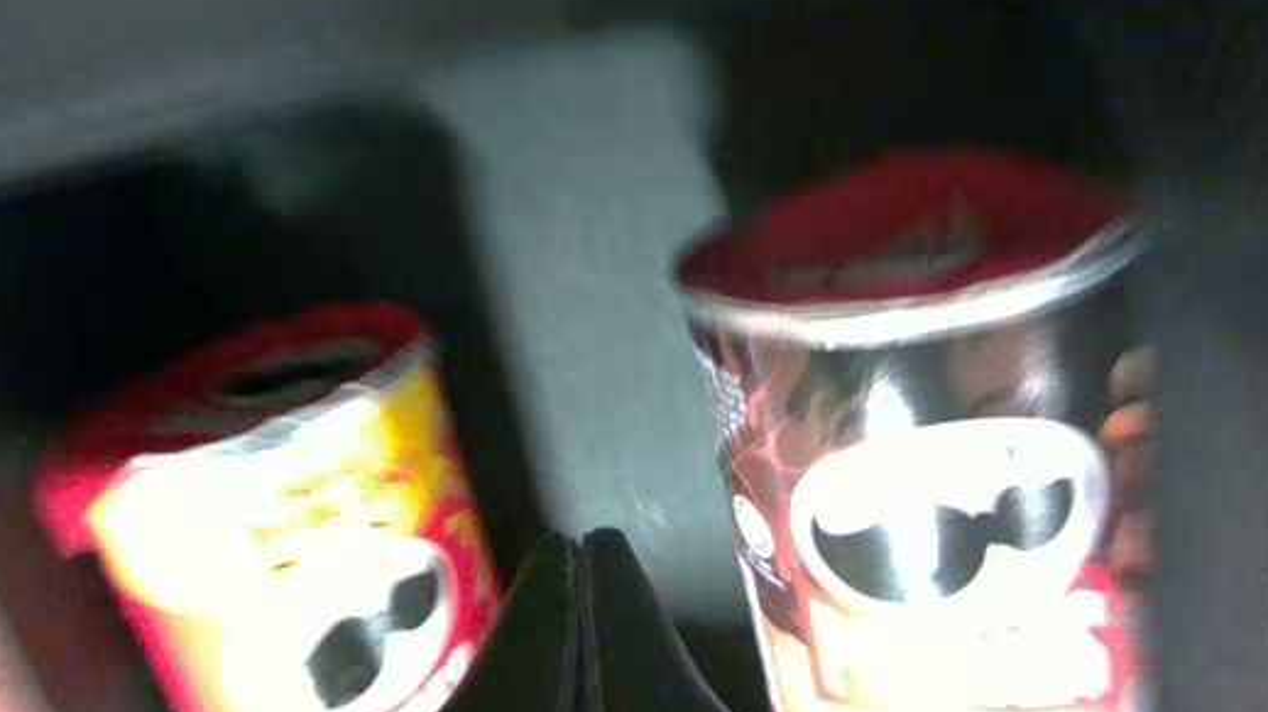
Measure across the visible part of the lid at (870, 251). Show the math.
Real size ≈ 6.8 cm
Opposite edges: (680, 290), (1124, 201)
Apparent size = √((1124 − 680)² + (290 − 201)²) = 453 px
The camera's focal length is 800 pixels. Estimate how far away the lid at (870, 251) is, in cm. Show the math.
Depth = focal length × real size / apparent size = 800 × 6.8 / 453 = 12.0 cm
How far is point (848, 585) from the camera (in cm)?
12.2
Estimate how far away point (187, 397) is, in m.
0.150
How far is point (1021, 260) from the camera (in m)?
0.108
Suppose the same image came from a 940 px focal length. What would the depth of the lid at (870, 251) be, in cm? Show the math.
Depth = focal length × real size / apparent size = 940 × 6.8 / 453 = 14.1 cm
